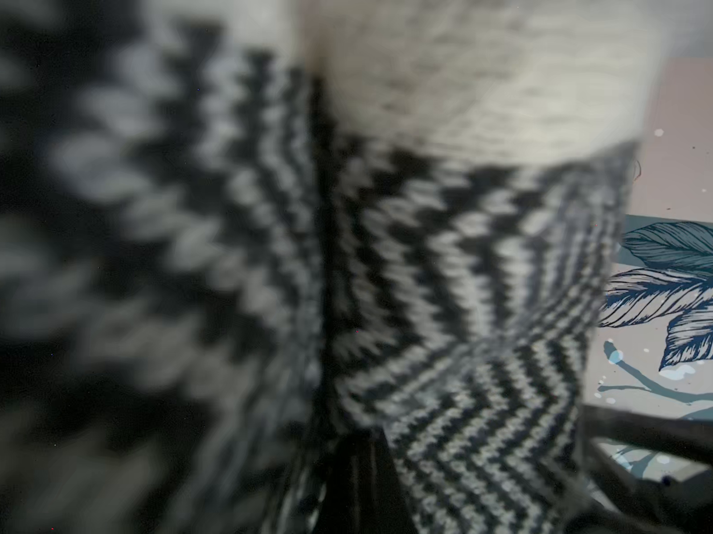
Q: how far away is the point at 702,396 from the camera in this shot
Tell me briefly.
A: Depth: 51.0 cm.
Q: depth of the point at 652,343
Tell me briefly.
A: Maybe 54.0 cm.
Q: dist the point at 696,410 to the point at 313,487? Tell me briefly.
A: About 76.5 cm.
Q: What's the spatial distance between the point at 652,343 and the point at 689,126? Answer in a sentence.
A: The distance is about 34.9 cm.
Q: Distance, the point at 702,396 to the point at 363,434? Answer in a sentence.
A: It's about 74.8 cm.
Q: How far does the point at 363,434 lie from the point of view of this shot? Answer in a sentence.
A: That's 8.2 cm.
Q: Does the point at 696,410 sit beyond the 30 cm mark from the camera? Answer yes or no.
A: Yes.
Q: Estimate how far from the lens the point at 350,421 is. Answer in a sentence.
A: It's about 8.5 cm away.
